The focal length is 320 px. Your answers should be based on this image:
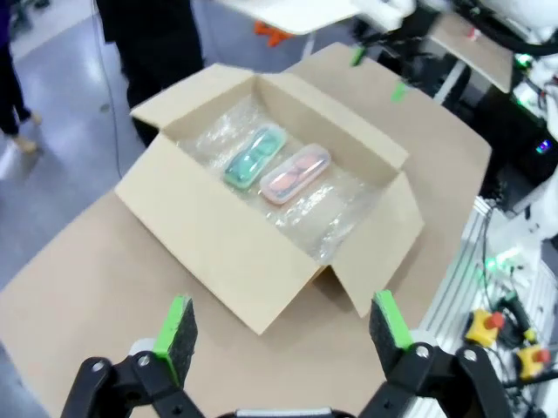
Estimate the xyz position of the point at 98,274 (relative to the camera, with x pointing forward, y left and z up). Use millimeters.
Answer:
(460, 300, -101)

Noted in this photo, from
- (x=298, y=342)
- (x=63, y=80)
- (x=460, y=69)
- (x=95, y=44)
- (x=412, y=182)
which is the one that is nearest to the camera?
(x=298, y=342)

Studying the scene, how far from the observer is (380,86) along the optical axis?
0.84 meters

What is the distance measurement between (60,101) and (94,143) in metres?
0.62

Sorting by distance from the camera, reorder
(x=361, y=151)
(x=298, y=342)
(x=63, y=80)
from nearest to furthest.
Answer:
1. (x=298, y=342)
2. (x=361, y=151)
3. (x=63, y=80)

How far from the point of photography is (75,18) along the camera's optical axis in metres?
2.40

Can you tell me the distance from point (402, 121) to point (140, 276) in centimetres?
71.7

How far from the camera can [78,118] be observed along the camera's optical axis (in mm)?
1729

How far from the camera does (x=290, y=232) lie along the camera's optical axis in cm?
54.5

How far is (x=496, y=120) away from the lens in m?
1.50

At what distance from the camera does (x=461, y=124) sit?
833 mm

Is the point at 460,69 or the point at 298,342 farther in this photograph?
the point at 460,69

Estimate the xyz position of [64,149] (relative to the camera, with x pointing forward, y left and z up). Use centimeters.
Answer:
(159.3, 130.9, 39.4)

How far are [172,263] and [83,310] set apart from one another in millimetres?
173

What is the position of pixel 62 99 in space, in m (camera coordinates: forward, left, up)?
(1.798, 1.558, 0.823)

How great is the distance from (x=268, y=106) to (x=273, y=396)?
0.56 meters

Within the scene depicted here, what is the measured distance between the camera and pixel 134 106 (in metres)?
1.32

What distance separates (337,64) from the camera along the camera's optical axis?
859mm

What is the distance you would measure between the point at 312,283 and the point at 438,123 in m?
0.62

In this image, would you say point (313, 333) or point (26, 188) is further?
point (26, 188)

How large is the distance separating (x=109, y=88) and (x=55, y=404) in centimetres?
211.4

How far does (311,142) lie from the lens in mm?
647
